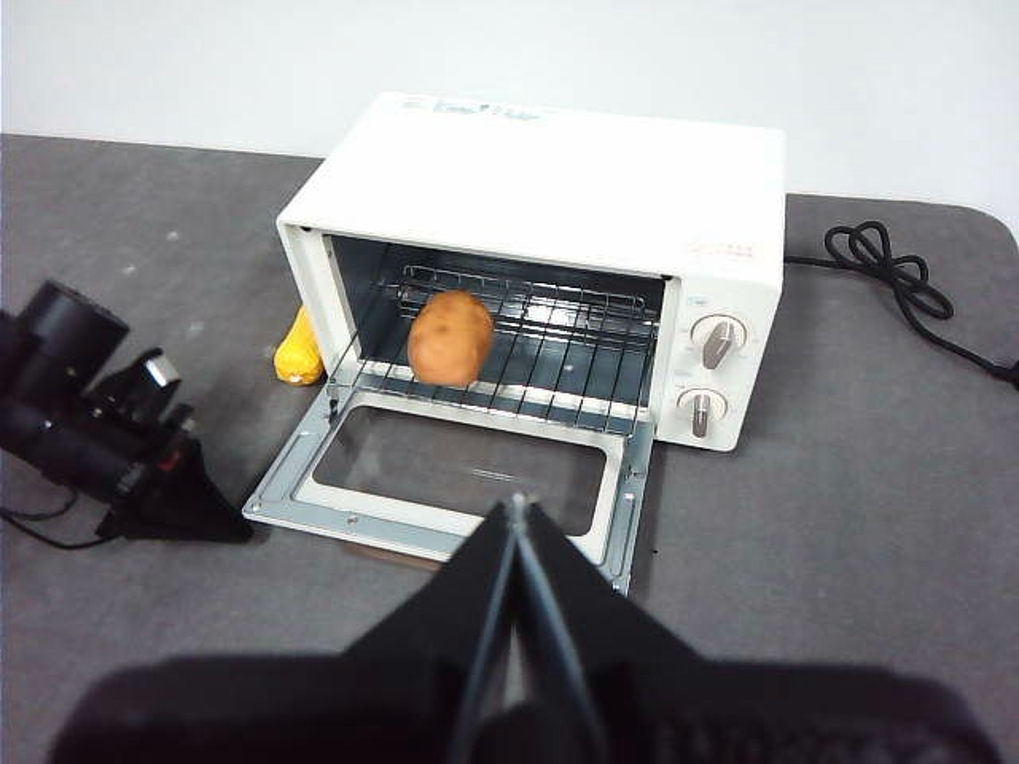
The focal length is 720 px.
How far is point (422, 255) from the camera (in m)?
0.716
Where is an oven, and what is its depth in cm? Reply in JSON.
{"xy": [559, 158], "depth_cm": 56.8}
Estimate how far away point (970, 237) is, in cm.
82.3
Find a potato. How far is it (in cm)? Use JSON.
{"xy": [449, 338], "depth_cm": 53.3}
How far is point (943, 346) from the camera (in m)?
0.698
